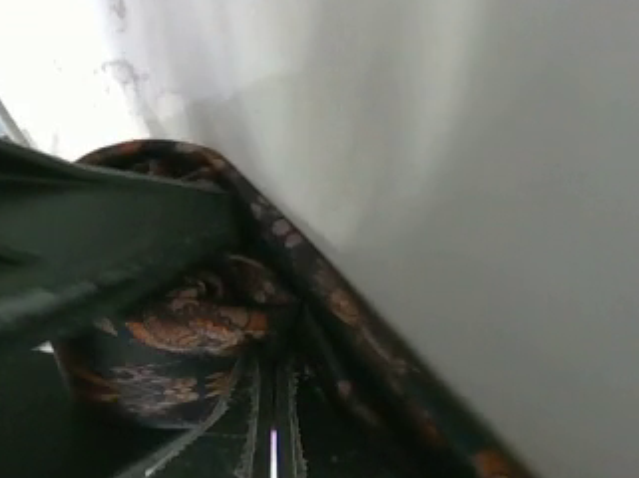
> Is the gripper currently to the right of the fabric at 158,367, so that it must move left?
Yep.
